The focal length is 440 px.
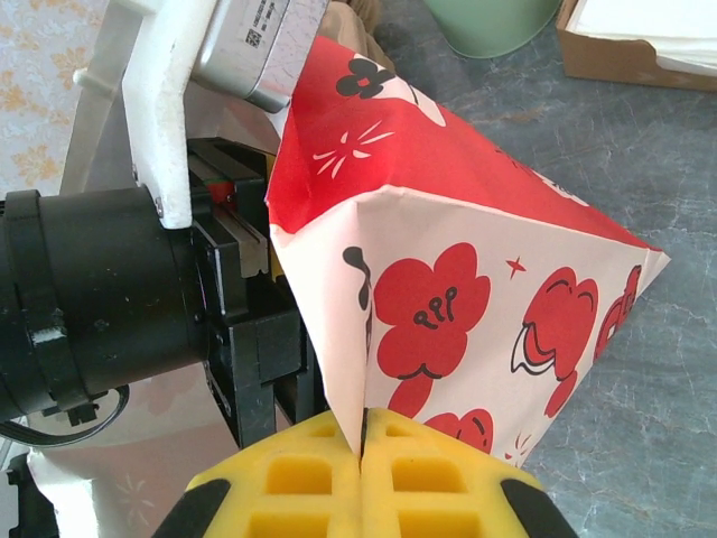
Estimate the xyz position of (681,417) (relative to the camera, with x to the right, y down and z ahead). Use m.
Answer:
(0.193, 0.092, 0.263)

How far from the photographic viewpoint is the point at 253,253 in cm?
10.1

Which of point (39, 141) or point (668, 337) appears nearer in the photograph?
point (668, 337)

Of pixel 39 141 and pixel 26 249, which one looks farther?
pixel 39 141

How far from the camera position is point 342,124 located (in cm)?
11.4

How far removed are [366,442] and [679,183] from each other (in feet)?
1.012

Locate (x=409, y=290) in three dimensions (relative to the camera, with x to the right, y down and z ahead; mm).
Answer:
(12, 6, 111)

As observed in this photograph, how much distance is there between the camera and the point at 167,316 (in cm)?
11.2

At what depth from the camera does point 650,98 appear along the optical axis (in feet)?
0.999

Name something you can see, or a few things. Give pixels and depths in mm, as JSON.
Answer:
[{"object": "paper bag", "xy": [471, 303], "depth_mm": 129}]

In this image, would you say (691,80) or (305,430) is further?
(691,80)

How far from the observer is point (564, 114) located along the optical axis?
33.3cm

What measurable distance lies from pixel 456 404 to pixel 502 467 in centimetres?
7.8

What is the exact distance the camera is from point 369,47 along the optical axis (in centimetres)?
33.4

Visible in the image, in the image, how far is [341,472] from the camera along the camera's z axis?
0.216 ft

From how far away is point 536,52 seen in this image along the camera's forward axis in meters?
0.354

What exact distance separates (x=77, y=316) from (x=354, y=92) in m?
0.091

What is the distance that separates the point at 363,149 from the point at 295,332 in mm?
48
